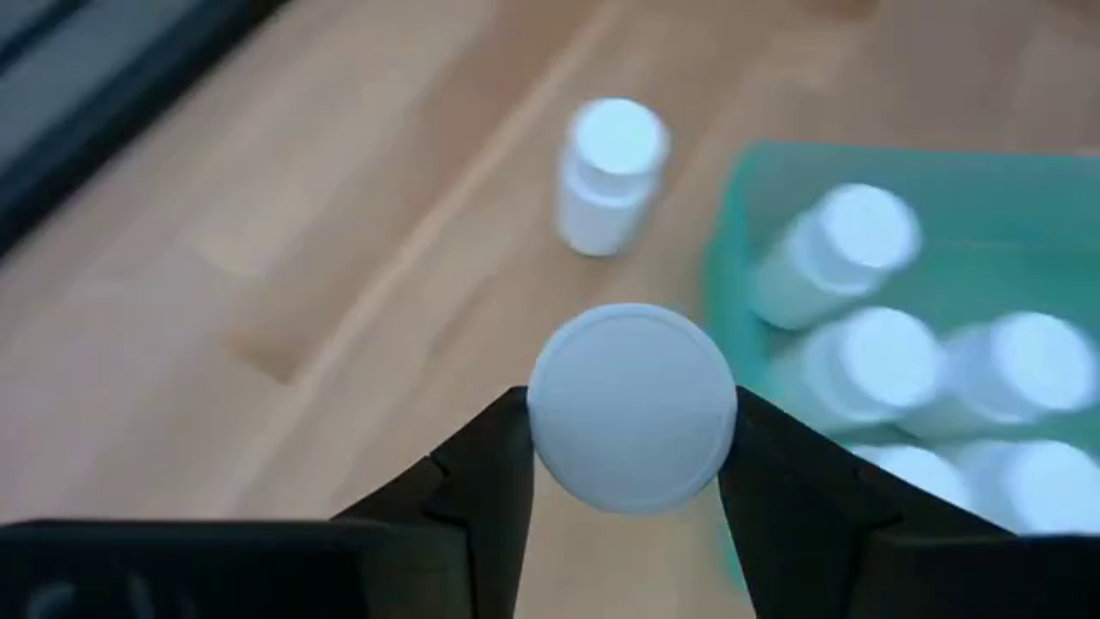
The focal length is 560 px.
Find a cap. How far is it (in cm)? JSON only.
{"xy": [631, 392], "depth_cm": 9.1}
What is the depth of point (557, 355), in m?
0.093
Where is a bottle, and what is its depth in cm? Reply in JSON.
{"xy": [849, 241], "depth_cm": 20.3}
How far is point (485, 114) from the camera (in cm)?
29.4
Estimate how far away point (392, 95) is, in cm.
29.3
